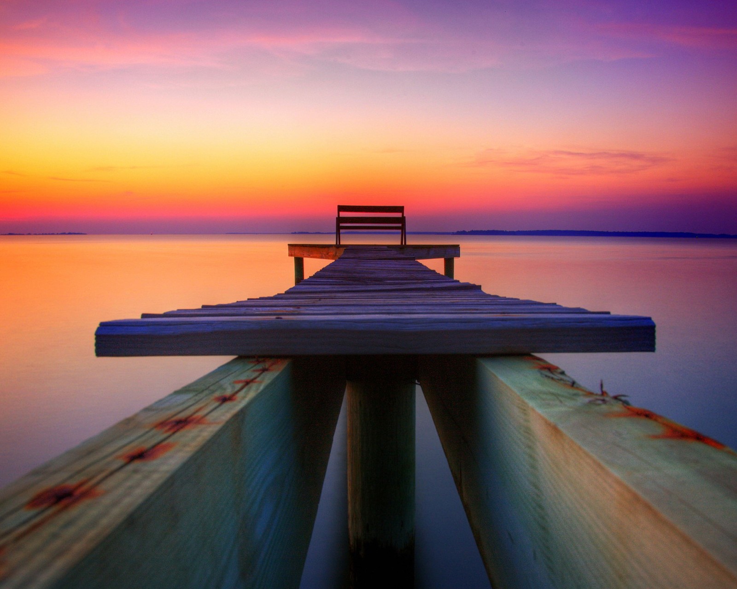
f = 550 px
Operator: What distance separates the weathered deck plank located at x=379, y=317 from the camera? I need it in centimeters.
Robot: 94.7 centimeters.
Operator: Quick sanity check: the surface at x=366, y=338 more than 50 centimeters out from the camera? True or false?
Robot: True.
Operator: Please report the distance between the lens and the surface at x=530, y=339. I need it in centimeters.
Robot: 85.5 centimeters.
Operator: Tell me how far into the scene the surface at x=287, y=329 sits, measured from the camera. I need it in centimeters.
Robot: 86.9 centimeters.
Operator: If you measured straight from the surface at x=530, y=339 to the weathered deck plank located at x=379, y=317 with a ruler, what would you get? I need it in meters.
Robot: 0.255 meters.
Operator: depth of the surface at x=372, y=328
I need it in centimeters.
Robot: 90.4 centimeters.
